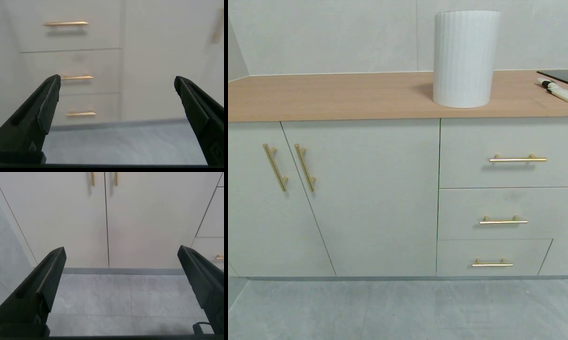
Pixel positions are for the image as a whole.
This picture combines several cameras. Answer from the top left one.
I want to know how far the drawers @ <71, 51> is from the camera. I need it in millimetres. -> 645
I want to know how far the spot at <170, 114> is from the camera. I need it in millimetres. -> 974
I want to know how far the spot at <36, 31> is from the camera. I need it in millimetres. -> 578
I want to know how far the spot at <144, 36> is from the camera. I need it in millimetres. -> 648
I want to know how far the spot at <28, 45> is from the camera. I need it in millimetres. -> 604
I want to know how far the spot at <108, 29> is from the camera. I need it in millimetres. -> 613
